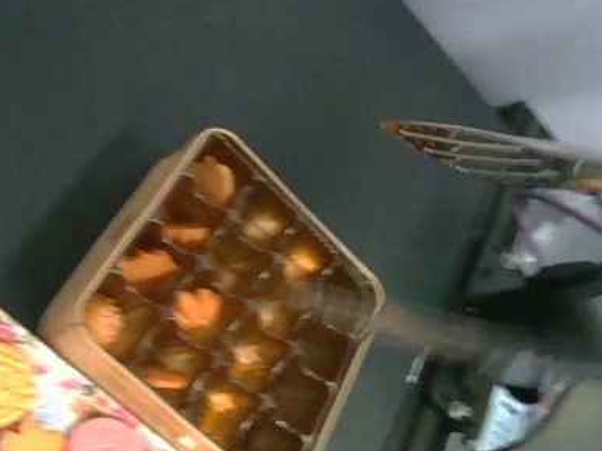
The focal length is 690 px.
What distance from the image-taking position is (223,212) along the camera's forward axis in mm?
448

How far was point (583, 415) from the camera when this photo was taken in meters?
0.739

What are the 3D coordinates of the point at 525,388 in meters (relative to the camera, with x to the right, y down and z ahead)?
(0.205, 0.154, 0.680)

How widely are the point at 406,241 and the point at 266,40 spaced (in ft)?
0.701

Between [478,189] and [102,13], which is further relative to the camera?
[478,189]

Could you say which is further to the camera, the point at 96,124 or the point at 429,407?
the point at 429,407

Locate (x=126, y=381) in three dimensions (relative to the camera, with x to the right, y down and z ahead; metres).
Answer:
(-0.096, 0.086, 0.365)

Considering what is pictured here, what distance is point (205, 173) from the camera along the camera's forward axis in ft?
1.502

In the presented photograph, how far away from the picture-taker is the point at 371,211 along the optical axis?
616 mm

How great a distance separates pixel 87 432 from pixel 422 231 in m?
0.377

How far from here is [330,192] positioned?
23.19 inches

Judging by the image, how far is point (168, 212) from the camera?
430 millimetres

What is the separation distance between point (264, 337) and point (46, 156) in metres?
0.183

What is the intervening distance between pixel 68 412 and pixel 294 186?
0.865ft

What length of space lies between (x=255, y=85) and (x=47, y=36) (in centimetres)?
17.7

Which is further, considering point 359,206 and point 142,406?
point 359,206

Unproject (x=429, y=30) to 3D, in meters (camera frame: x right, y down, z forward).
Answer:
(0.137, -0.215, 0.817)

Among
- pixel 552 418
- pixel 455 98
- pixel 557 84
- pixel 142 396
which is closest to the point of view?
pixel 142 396

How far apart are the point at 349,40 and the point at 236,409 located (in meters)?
0.383

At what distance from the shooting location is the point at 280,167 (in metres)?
0.559

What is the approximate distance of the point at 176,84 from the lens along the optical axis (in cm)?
51.2

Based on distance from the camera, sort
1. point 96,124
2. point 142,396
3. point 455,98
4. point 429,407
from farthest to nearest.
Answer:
1. point 455,98
2. point 429,407
3. point 96,124
4. point 142,396

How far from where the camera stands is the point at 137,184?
0.463m
